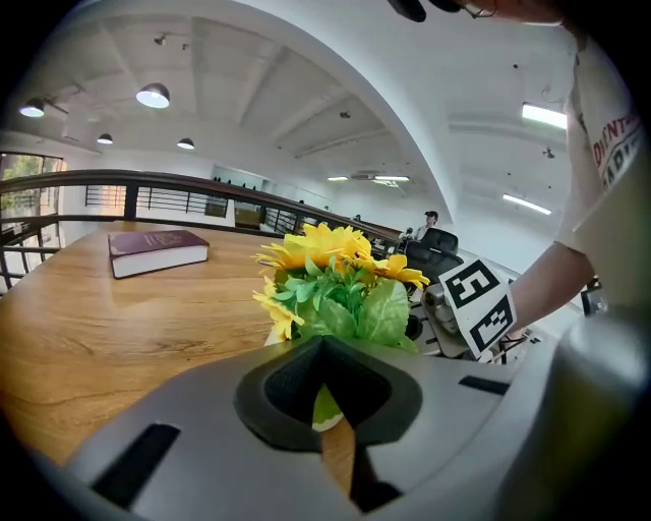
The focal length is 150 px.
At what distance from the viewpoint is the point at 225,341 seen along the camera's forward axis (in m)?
0.16

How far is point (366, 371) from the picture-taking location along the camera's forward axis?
0.06m

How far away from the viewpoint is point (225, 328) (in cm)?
18.1

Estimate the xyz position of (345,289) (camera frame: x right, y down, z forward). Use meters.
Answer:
(0.018, 0.024, 0.125)

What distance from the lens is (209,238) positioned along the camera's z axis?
1.681 feet

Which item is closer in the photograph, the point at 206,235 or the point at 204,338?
the point at 204,338

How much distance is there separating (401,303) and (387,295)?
1.4 centimetres

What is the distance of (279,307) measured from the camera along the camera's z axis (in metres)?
0.11

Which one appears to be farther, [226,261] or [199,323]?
[226,261]

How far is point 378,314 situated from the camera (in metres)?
0.12

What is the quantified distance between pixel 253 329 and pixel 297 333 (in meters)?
0.13

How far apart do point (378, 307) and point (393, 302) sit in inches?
0.51

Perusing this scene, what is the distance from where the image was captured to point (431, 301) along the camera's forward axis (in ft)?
0.53

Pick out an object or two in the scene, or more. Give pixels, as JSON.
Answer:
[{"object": "green leaf", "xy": [326, 407]}, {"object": "dark red book", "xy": [158, 250]}]

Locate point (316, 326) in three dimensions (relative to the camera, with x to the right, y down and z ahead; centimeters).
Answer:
(-0.6, 5.0, 11.1)

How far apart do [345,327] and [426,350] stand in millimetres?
106

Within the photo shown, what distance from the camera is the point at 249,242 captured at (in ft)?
2.00

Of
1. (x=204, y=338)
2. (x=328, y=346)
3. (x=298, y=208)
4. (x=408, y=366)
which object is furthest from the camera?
(x=298, y=208)
